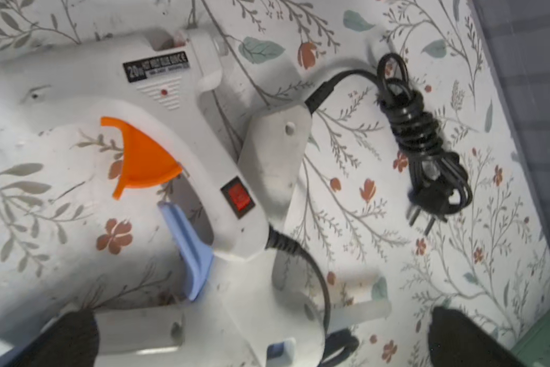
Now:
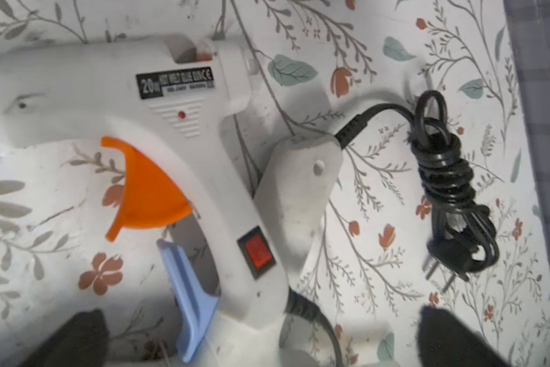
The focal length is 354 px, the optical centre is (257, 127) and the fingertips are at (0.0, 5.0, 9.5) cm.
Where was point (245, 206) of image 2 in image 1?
[226, 163]
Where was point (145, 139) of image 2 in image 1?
[136, 115]
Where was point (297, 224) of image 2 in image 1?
[276, 177]
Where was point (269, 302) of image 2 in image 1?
[252, 235]
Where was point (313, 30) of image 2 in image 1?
[276, 12]
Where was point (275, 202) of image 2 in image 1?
[254, 161]
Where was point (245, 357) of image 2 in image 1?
[242, 292]
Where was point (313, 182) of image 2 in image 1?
[286, 141]
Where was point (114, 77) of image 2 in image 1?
[105, 67]
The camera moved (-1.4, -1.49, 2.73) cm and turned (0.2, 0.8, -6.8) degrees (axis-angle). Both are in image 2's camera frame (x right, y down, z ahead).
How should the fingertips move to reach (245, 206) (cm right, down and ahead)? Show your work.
Same point in image 1: (226, 163)
Lens distortion: small
Corrected for the turn = (226, 163) rotated by (-0.2, -0.8, 6.8) degrees = (217, 160)
Shift in y = 160 - 206 = -46 px
Pixels from centre = 160 - 127 = 33 px
Depth = (focal length · move down - pixels from centre · move ahead) / shift = (354 · (-1.49) - 33 · 2.73) / (-46) = (-527.46 - 90.09) / (-46) = -617.55 / (-46) = 13.4 cm
Right of the camera ≈ -0.4 cm
Down from the camera ≈ 2.8 cm
Offset = (right, down, depth) - fingertips = (-0.4, 2.8, 13.4) - (0.0, 5.0, 9.5) = (-0.4, -2.2, 3.9) cm
Between the fingers? no
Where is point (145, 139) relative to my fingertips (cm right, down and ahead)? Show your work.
Same point in image 1: (136, 115)
Lens distortion: small
Corrected for the turn = (136, 115) rotated by (-0.2, -0.8, 6.8) degrees = (133, 102)
Shift in y = 102 - 139 = -37 px
Pixels from centre = 102 - 127 = -25 px
Depth = (focal length · move down - pixels from centre · move ahead) / shift = (354 · (-1.49) - (-25) · 2.73) / (-37) = (-527.46 - (-68.25)) / (-37) = -459.21 / (-37) = 12.4 cm
Right of the camera = (x - centre x) · depth / focal length = (145 - 257) · 12.4 / 354 = -3.9 cm
Down from the camera = (y - centre y) · depth / focal length = (139 - 127) · 12.4 / 354 = 0.4 cm
Offset = (right, down, depth) - fingertips = (-3.9, 0.4, 12.4) - (0.0, 5.0, 9.5) = (-3.9, -4.6, 2.9) cm
Between the fingers? no
